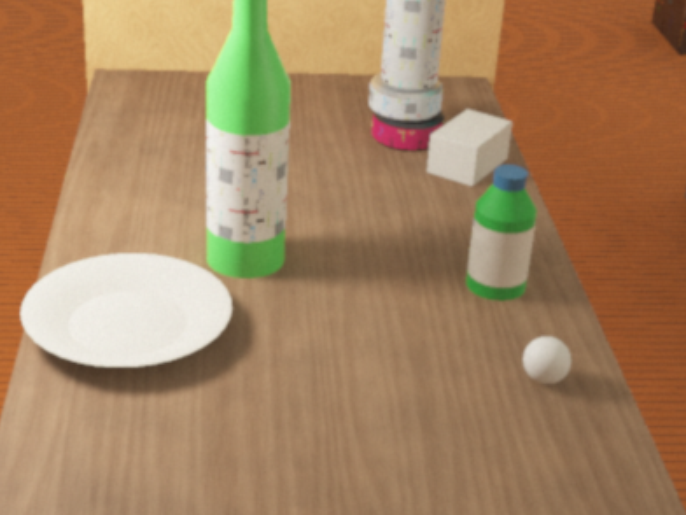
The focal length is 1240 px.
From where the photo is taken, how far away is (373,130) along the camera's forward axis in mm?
1473

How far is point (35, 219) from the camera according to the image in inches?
102.76

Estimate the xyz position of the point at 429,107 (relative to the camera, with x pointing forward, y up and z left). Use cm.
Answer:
(144.2, 17.3, -10.0)

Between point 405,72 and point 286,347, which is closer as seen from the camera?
point 286,347

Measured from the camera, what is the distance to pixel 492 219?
1144 millimetres

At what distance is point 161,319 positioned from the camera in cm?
111.5

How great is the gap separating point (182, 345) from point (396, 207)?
355 millimetres

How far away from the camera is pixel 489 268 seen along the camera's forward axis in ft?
3.834

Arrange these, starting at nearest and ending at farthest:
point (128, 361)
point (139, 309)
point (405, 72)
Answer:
point (128, 361), point (139, 309), point (405, 72)

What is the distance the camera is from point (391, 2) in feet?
4.577

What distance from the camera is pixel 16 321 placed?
227.7cm

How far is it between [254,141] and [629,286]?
5.075 feet

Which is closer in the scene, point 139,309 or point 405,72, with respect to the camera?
point 139,309

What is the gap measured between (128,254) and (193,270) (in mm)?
67

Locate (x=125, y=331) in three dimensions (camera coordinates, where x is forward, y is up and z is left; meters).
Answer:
(1.094, -0.066, 0.192)

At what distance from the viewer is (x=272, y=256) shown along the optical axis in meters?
1.192

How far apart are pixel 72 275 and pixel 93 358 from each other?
0.131 metres
